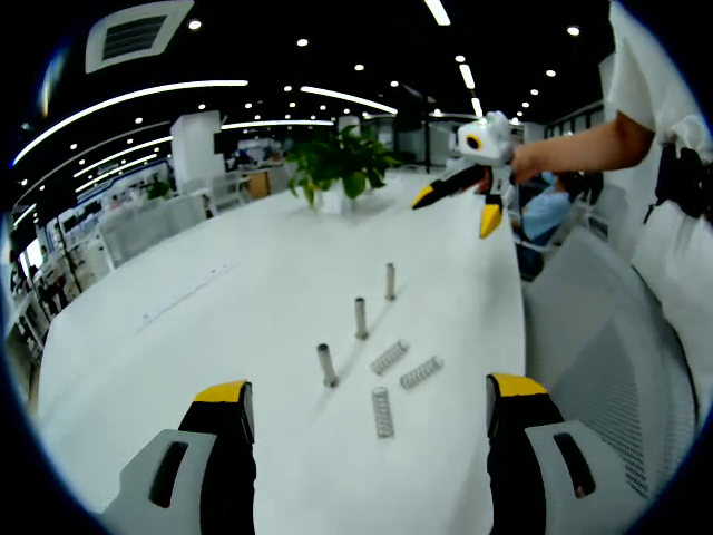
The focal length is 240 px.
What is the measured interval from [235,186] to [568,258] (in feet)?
11.057

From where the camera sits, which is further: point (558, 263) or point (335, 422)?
point (558, 263)

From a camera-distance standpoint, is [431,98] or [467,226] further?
[431,98]

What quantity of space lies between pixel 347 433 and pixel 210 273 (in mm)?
458

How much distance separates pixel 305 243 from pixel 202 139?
18.062 feet

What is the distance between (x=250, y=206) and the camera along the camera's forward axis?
103.3cm

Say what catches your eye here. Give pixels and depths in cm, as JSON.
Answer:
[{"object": "potted plant", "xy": [333, 167], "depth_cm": 66.8}, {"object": "pins", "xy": [361, 317], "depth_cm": 27.2}]

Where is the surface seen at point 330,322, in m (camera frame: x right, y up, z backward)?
(-0.049, -0.070, -0.319)

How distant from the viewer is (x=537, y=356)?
24.4cm

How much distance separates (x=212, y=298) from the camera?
0.373 metres

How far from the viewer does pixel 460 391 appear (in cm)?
21.1

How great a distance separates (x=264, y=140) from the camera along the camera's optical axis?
5001mm

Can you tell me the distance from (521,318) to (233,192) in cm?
330.2

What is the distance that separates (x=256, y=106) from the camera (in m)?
4.343

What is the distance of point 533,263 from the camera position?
0.997m

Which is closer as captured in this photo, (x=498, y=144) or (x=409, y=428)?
(x=409, y=428)

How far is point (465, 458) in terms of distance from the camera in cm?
14.6

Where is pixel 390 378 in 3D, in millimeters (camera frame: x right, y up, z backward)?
(27, -115, -237)
